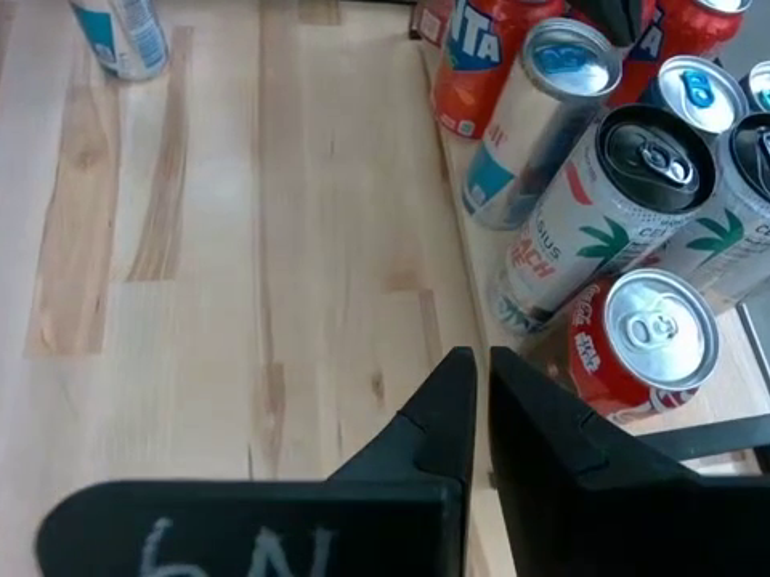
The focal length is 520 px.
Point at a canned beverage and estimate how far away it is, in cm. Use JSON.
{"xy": [629, 189], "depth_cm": 20.5}
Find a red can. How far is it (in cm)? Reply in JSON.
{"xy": [491, 23], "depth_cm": 29.8}
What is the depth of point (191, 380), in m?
0.331
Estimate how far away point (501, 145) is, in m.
0.290
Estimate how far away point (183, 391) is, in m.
0.327
